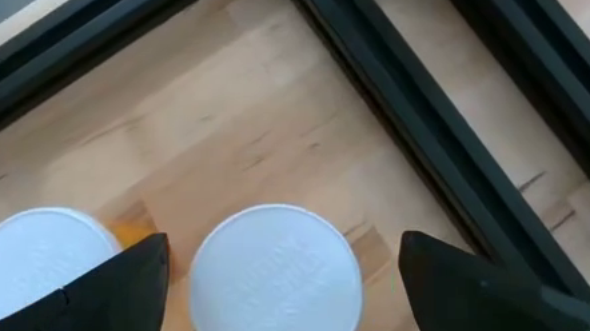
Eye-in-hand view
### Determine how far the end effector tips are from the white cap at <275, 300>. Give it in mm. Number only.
14

